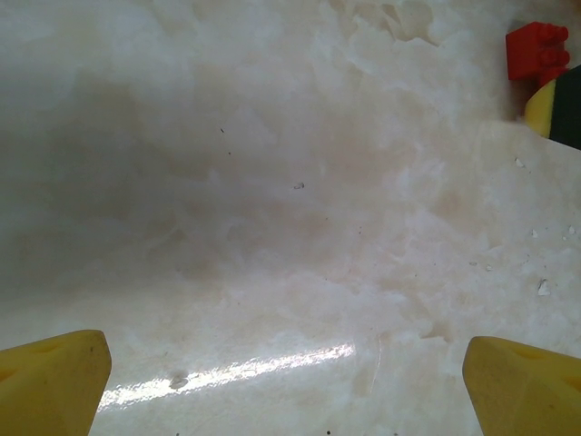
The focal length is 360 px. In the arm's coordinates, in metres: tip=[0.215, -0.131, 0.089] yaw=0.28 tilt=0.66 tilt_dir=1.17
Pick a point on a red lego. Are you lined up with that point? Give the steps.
Red lego: pixel (537, 56)
Going straight down, the gripper lands at: (212, 301)
Error right in the picture ≈ 0.209 m
Error up in the picture ≈ 0.150 m
Picture right, in the arm's axes = (cos(yaw), sin(yaw)) = (cos(0.28), sin(0.28)) = (0.961, 0.276)
Picture up, in the arm's axes = (-sin(yaw), cos(yaw)) = (-0.276, 0.961)
Move = error right × picture right + error up × picture up = 0.209 × (0.961, 0.276) + 0.150 × (-0.276, 0.961) = (0.159, 0.202) m
New position = tip + move = (0.215, -0.131) + (0.159, 0.202) = (0.374, 0.071) m
Distance to move = √(0.159² + 0.202²) = 0.257 m
Lined up (within 0.02 m)? 0.257 ≥ 0.02, so no
